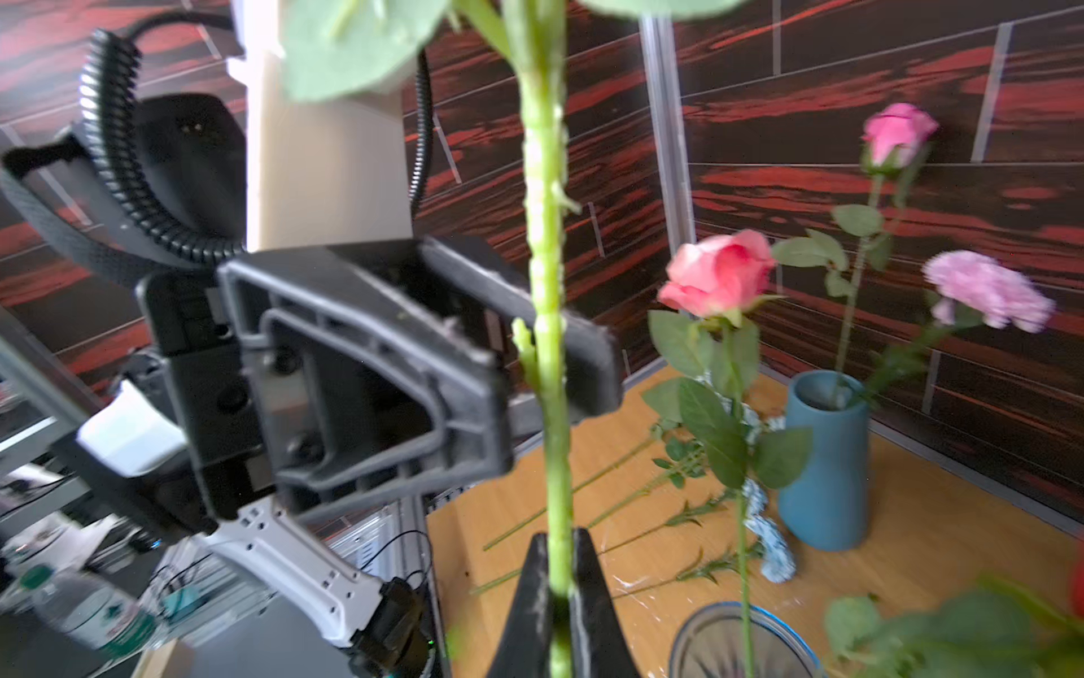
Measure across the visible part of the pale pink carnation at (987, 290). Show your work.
True size ≈ 4.7 cm
Opposite edges: (984, 323), (992, 258)
Size in pixels = sqrt((992 - 984)^2 + (323 - 258)^2) = 65 px
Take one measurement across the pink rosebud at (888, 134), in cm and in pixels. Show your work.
True size ≈ 5.5 cm
Opposite edges: (868, 119), (914, 155)
Size in pixels = sqrt((914 - 868)^2 + (155 - 119)^2) = 58 px
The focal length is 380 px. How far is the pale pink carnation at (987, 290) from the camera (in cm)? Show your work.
Depth = focal length * true size / size in pixels = 380 * 4.7 / 65 = 27.5 cm
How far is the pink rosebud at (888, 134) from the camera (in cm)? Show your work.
Depth = focal length * true size / size in pixels = 380 * 5.5 / 58 = 36.0 cm
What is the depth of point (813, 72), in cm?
48.6
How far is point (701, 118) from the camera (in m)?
0.68
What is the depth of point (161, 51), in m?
0.45
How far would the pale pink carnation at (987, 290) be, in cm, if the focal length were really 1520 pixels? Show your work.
Depth = focal length * true size / size in pixels = 1520 * 4.7 / 65 = 109.9 cm
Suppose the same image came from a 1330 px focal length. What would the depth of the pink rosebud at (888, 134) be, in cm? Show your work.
Depth = focal length * true size / size in pixels = 1330 * 5.5 / 58 = 126.1 cm
